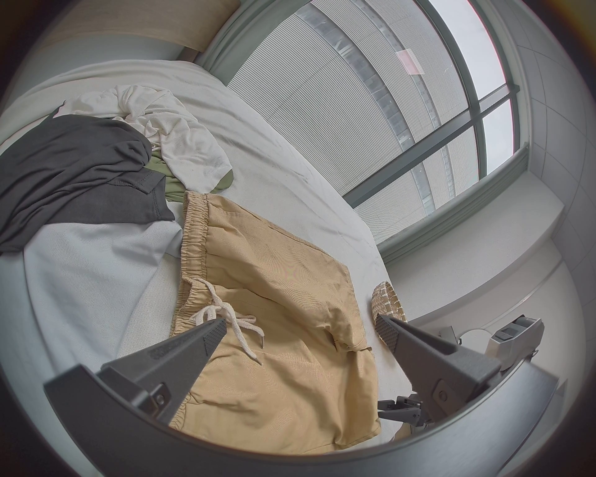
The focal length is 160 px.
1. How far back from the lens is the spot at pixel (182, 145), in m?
0.215 m
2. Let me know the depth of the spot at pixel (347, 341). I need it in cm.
26.7 cm
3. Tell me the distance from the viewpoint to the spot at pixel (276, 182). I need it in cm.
46.5 cm
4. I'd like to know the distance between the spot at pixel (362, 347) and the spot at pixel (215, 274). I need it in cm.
32.3 cm
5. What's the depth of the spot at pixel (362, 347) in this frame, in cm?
28.9 cm
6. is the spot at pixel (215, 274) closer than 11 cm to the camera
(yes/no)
No
